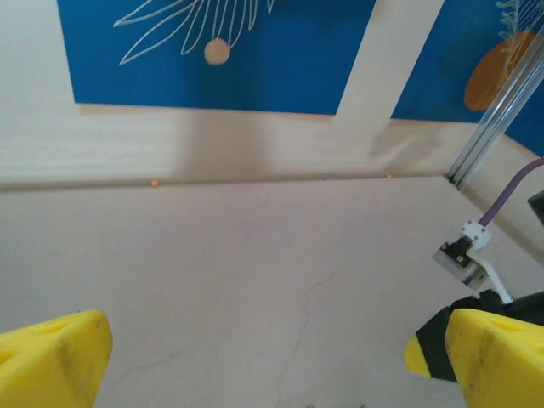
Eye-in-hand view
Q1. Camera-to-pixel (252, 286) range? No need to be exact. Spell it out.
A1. forty-four centimetres

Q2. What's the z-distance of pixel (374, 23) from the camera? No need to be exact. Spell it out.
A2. fifty-one centimetres

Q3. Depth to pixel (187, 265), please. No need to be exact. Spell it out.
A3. forty-four centimetres

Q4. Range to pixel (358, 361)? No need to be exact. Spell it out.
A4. thirty-nine centimetres

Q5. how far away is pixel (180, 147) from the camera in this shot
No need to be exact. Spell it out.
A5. fifty-five centimetres

